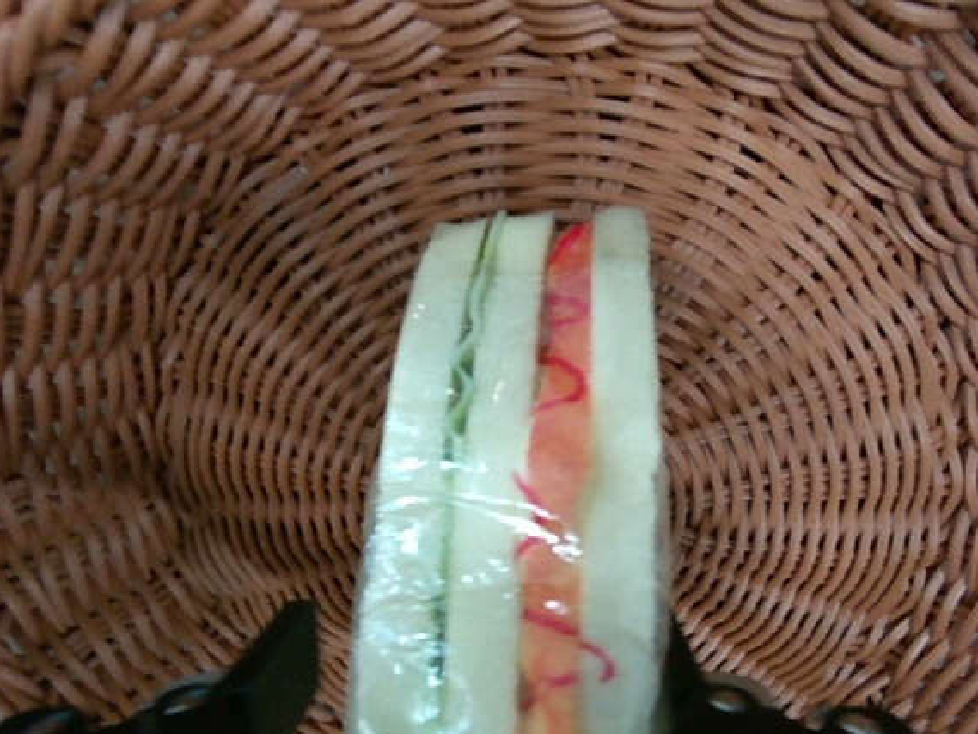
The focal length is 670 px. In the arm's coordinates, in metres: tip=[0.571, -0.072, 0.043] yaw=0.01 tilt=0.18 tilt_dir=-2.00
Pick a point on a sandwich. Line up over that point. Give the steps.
Sandwich: at (513, 537)
Where the gripper would land: (497, 553)
Offset right in the picture ≈ 0.011 m
Offset up in the picture ≈ 0.048 m
Picture right, in the arm's axes = (cos(yaw), sin(yaw)) = (cos(0.01), sin(0.01)) = (1.000, 0.010)
Picture up, in the arm's axes = (-sin(yaw), cos(yaw)) = (-0.010, 1.000)
Move = offset right * picture right + offset up * picture up = 0.011 * (1.000, 0.010) + 0.048 * (-0.010, 1.000) = (0.011, 0.048) m
Target = tip + move = (0.571, -0.072) + (0.011, 0.048) = (0.582, -0.024) m
Distance to move = sqrt(0.011^2 + 0.048^2) = 0.049 m
Lined up before moving (within 0.02 m)? 0.049 >= 0.02, so no
